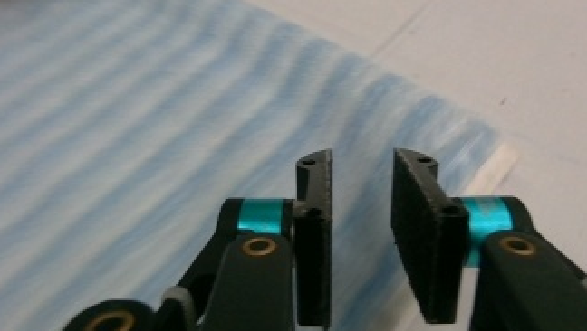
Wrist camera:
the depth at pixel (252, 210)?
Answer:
0.083 m from the camera.
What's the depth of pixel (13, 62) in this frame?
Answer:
Its depth is about 0.207 m.
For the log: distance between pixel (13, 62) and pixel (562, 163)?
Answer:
Straight line: 0.255 m.
